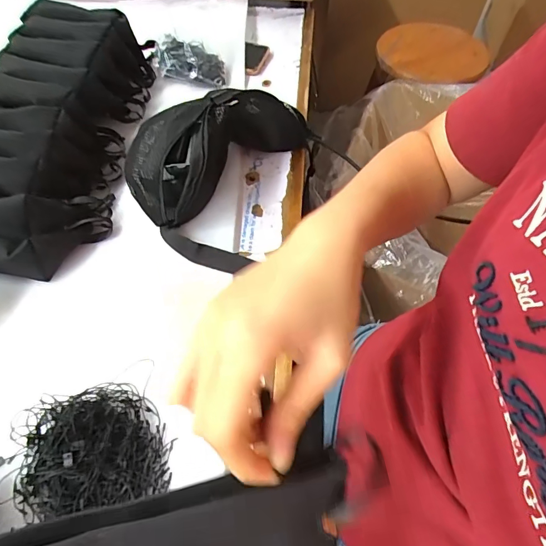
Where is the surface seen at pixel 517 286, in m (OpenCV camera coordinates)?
(0.132, 0.007, 0.214)

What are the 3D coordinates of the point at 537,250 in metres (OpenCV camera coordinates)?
(0.138, -0.012, 0.207)

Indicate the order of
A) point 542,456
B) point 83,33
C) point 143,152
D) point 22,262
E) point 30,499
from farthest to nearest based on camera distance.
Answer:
point 83,33
point 143,152
point 22,262
point 30,499
point 542,456

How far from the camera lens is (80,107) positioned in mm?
522

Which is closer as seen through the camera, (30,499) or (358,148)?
(30,499)

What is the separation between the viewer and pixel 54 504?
1.069 ft

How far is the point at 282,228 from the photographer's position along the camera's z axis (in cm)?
50.4

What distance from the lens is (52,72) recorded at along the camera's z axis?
500 millimetres

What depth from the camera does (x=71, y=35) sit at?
57.1 cm

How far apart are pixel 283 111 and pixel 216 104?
0.127m

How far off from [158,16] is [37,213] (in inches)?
22.31

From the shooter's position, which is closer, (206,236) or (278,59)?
(206,236)

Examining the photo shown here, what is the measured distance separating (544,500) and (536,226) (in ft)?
0.447

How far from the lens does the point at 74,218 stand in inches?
18.22

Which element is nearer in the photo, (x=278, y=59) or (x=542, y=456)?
(x=542, y=456)

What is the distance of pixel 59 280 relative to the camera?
45.6cm

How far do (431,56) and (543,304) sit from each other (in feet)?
3.380

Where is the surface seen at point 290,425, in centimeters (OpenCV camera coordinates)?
(0.9, 7.4, 19.7)

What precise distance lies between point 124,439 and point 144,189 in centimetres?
28.6

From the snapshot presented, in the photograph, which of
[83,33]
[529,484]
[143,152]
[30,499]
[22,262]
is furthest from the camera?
[83,33]

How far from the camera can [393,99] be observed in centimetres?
92.3

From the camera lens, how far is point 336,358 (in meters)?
0.194

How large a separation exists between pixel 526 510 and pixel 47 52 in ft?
2.236
